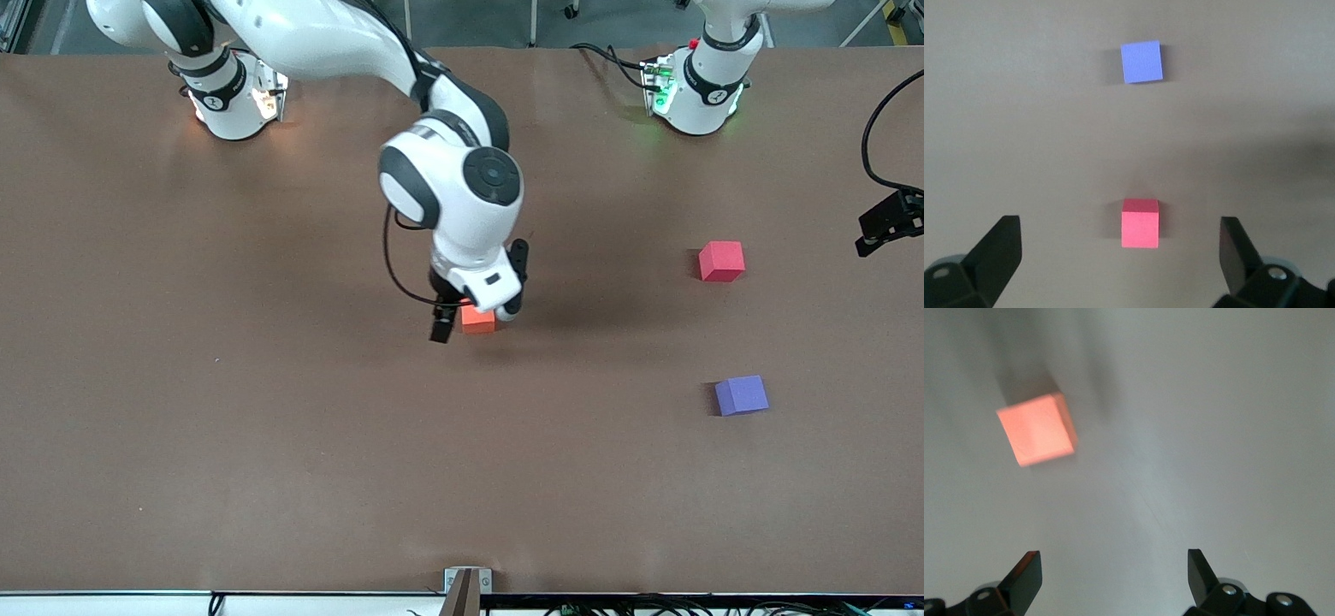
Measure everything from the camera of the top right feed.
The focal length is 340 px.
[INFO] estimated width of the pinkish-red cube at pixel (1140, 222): 62 mm
